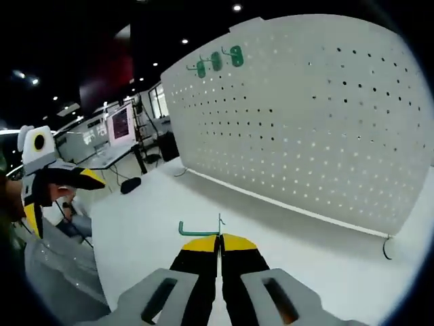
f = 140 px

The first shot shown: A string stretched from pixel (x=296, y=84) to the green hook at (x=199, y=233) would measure thirteen inches.
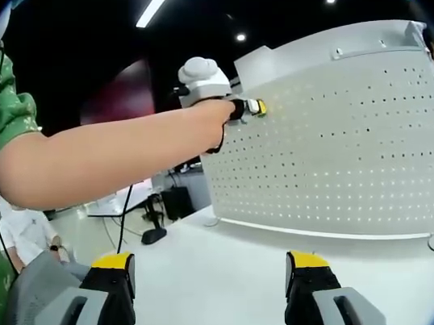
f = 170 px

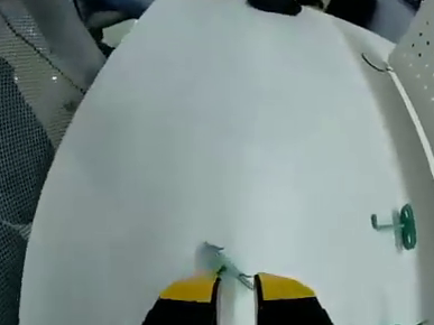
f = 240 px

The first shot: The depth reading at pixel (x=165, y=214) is thirteen inches.
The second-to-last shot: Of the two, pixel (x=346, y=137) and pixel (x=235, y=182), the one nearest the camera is pixel (x=346, y=137).
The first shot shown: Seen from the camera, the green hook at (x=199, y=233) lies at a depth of eleven inches.
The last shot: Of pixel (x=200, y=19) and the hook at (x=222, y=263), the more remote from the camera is pixel (x=200, y=19).
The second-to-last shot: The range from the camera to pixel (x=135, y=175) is six inches.
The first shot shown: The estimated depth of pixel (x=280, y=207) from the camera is twelve inches.
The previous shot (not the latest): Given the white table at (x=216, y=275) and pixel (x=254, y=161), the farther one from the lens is pixel (x=254, y=161).
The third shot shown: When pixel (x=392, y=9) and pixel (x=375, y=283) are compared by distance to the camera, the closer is pixel (x=375, y=283).
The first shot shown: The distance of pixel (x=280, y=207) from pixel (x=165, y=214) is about eleven inches.
